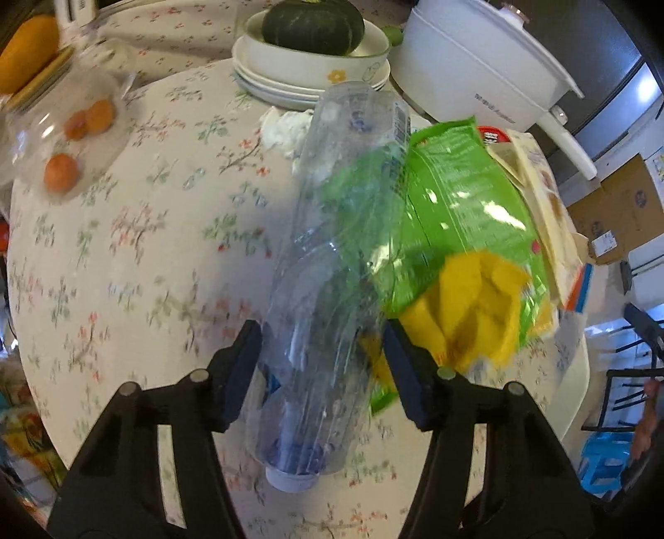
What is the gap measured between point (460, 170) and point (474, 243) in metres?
0.05

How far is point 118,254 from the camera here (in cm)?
15.5

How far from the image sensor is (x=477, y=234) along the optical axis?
0.14 meters

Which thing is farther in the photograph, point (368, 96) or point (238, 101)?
point (238, 101)

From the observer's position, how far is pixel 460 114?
225 mm

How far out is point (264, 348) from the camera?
0.342ft

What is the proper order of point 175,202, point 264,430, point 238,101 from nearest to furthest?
1. point 264,430
2. point 175,202
3. point 238,101

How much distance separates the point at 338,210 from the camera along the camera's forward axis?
0.11 metres

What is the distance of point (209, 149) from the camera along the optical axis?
7.75 inches

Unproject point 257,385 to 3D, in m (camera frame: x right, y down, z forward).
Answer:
(-0.028, 0.055, 0.101)

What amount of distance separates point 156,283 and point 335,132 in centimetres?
15.5

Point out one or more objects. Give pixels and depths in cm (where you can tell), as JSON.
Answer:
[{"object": "clear plastic bottle", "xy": [328, 290]}, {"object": "bench", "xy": [137, 257], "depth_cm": 15.8}]

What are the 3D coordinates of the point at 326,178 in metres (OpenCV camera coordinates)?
(0.002, -0.037, 0.111)

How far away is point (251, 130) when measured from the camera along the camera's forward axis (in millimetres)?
210

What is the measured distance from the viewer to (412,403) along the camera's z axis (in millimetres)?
70

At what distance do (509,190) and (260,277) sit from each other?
7.19 inches

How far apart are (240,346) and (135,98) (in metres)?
0.33

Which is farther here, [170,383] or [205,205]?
[205,205]
